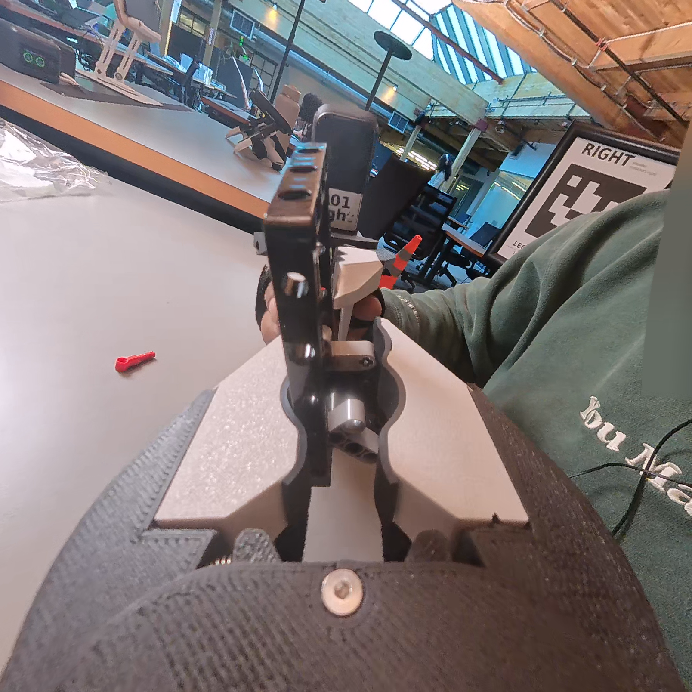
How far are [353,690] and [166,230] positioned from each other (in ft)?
1.835

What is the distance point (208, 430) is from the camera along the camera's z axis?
0.267 feet

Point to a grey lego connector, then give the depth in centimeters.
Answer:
[347, 415], 10.1 centimeters

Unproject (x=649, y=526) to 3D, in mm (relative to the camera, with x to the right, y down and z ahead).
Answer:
(172, 103, 195)

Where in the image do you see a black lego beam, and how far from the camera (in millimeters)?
(298, 254), 72 millimeters

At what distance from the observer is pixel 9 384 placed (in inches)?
8.16

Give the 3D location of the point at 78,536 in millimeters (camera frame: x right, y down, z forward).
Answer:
(-47, 34, 59)

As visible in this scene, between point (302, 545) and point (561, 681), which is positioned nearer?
point (561, 681)

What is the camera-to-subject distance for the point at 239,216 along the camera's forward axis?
64.3 centimetres

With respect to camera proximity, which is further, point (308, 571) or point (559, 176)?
point (559, 176)

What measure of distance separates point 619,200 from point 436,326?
56.3 cm

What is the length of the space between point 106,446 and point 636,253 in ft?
1.341

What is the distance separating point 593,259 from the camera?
330mm

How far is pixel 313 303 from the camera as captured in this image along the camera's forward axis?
0.080m

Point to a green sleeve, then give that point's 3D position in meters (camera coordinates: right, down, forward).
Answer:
(513,299), at (0.180, -0.048, 0.376)

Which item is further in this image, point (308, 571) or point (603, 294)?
point (603, 294)

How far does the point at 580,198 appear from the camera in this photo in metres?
0.723

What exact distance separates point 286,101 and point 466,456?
1599 millimetres

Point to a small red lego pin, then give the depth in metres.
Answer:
(135, 361), 0.260 metres

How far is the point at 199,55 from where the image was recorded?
489.7 centimetres

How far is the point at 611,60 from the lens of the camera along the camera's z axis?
4174mm
